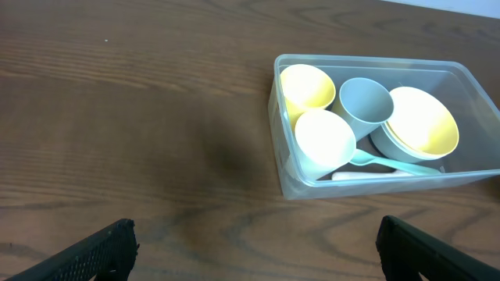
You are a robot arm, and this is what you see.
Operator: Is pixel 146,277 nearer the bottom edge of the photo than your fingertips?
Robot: yes
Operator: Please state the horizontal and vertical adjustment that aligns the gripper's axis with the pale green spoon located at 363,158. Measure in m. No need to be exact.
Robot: 0.17 right; 0.12 down
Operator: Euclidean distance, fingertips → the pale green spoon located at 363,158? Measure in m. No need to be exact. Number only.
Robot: 0.33
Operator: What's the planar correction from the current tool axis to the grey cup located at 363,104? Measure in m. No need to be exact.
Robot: 0.16 right; 0.04 down
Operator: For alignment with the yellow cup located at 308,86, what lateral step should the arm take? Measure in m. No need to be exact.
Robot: 0.08 right
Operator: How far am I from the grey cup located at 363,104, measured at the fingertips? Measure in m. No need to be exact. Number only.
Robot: 0.33
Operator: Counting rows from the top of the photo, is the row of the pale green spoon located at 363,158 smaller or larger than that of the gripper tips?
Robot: smaller
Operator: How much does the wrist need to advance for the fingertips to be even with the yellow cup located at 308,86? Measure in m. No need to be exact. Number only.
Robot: 0.29
